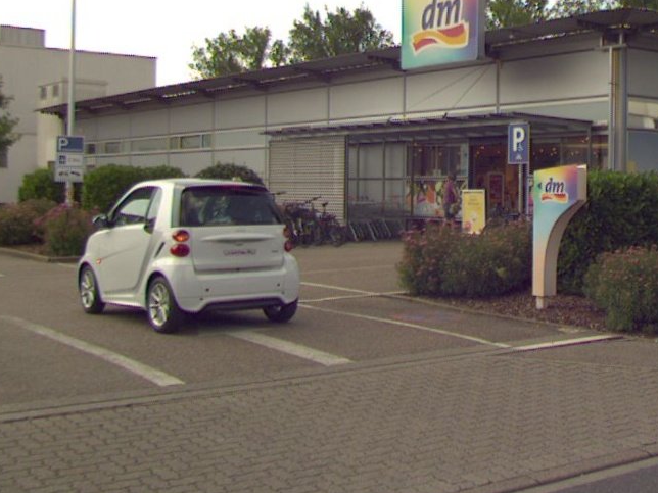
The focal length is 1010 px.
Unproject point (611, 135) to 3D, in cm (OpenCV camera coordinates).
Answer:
(593, -223, 2068)

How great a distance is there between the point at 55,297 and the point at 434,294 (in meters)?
5.02

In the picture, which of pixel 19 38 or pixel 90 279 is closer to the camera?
pixel 90 279

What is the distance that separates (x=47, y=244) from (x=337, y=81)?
449 inches

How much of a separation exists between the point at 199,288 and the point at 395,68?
17.9 meters

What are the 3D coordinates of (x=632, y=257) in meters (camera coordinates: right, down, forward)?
(3.31, 0.12, 10.78)

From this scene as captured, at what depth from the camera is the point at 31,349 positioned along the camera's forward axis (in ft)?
31.3

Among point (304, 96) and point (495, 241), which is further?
point (304, 96)

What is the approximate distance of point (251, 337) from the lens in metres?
10.2

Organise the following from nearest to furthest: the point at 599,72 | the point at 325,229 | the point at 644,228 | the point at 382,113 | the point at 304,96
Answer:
the point at 644,228 → the point at 599,72 → the point at 325,229 → the point at 382,113 → the point at 304,96

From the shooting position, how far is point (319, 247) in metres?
23.8

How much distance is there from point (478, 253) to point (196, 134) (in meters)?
25.7

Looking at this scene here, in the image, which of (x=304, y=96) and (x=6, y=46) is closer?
(x=304, y=96)

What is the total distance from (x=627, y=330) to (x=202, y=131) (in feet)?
92.3

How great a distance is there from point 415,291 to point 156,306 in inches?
167

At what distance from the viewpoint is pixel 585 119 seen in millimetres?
21212

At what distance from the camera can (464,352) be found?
30.8 ft

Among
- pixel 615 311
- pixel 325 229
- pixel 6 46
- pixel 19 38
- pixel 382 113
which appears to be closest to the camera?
pixel 615 311

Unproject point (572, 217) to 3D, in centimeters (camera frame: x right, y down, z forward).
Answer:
(322, -36, 1307)

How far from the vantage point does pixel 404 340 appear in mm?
10090

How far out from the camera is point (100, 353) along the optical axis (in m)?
9.22

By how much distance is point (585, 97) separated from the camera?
21652 millimetres

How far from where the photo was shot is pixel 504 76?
2380cm
